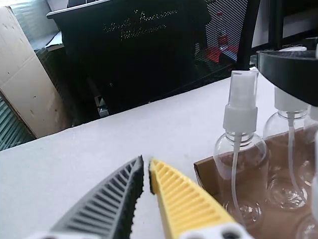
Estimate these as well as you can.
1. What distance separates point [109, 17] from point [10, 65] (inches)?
31 in
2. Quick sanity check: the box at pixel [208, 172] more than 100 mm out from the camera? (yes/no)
yes
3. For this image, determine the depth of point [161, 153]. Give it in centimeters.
34 cm
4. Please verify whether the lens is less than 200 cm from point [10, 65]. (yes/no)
yes
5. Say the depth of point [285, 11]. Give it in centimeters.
193 cm
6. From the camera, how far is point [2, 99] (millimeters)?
950 mm
